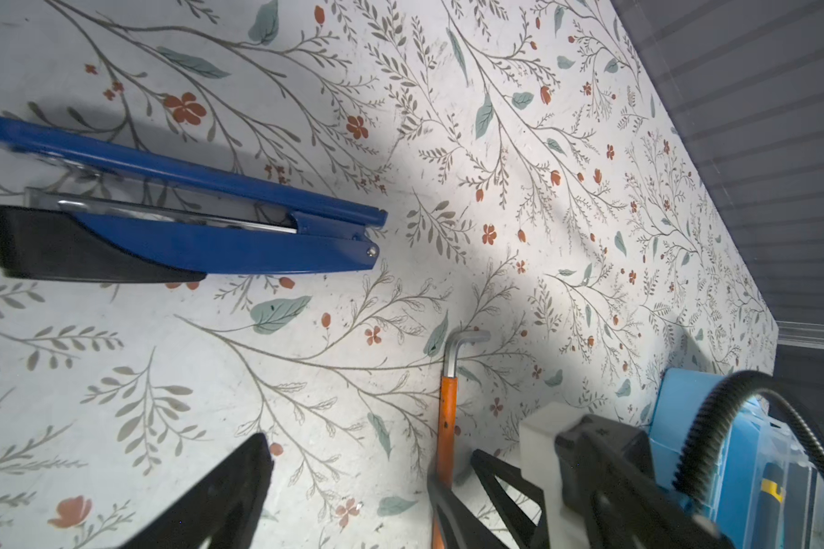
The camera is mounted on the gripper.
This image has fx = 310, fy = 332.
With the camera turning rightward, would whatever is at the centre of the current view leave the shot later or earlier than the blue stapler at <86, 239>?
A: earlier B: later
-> B
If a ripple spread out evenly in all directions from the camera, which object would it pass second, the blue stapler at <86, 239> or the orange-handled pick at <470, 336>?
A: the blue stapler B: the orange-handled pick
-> B
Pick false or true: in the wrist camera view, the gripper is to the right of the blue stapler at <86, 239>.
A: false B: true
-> B
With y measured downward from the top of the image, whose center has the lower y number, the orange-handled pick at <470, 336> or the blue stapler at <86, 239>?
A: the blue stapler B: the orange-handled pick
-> A
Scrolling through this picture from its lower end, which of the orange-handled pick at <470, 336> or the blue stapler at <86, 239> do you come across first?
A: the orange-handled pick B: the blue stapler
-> A
